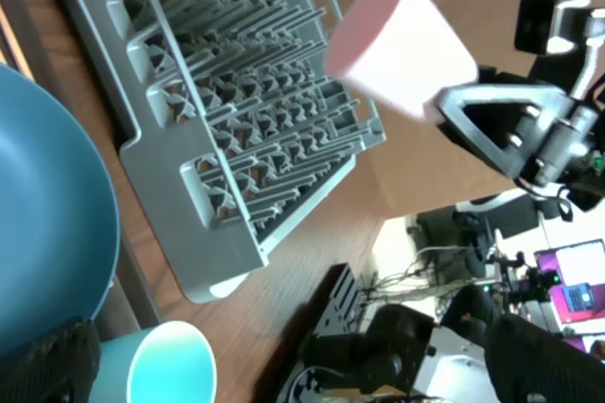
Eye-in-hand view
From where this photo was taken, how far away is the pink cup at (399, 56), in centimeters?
approximately 24.4 centimeters
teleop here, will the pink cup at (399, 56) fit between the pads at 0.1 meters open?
yes
